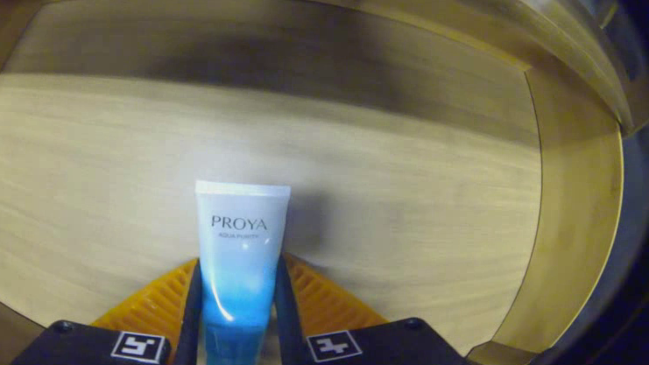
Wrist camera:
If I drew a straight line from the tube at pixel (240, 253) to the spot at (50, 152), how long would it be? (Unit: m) 0.140 m
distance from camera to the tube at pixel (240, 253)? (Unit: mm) 118 mm
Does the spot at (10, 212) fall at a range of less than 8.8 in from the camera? Yes
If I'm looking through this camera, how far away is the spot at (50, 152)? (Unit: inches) 4.4 in
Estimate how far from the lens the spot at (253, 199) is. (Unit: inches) 4.5 in
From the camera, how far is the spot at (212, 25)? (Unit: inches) 6.0 in
